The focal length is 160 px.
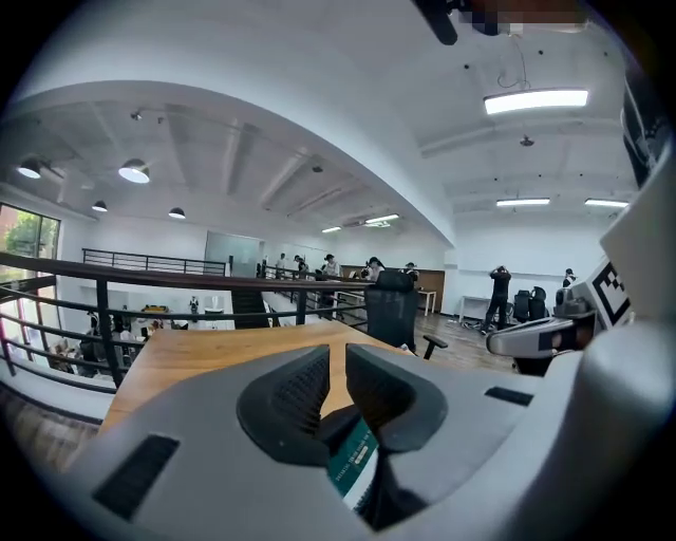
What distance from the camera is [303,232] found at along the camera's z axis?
6.052 meters

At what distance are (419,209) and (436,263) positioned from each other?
310.6 centimetres

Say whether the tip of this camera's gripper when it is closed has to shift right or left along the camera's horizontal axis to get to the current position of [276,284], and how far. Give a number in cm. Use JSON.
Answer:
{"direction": "left", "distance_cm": 41.0}

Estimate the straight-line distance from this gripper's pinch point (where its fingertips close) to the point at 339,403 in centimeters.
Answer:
37.5

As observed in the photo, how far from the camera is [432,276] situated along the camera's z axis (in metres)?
4.767

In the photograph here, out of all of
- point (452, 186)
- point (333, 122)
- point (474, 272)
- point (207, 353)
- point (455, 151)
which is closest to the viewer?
point (207, 353)

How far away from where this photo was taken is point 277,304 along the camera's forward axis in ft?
14.244

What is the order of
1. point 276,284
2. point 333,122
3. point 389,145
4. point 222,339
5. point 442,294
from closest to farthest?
point 222,339
point 276,284
point 333,122
point 389,145
point 442,294

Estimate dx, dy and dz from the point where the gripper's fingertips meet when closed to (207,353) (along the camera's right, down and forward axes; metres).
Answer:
(-0.461, 0.247, 0.315)

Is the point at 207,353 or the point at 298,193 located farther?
the point at 298,193

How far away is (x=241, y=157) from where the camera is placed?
126.55 inches

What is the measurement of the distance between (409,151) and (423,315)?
169.30 inches

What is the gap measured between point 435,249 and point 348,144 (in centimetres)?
462.0

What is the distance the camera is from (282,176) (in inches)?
155.77

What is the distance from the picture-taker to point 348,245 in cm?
667.0

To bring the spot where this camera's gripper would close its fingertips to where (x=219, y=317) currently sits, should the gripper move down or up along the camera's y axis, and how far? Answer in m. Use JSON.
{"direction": "down", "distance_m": 0.255}

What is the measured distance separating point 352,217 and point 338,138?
4.832 metres

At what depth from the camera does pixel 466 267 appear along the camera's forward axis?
12.869 feet

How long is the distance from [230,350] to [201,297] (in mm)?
5951

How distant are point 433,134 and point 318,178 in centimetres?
288.8

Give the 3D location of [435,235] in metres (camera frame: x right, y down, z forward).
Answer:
(2.302, -0.764, 3.343)

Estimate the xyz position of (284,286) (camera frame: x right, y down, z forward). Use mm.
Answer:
(-352, 129, 1032)

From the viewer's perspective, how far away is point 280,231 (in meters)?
6.001

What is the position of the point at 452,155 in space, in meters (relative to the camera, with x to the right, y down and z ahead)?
(2.263, -2.200, 2.332)

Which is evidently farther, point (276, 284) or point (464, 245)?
point (464, 245)

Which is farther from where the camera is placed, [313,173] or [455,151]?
[313,173]

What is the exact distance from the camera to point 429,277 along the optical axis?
4.837m
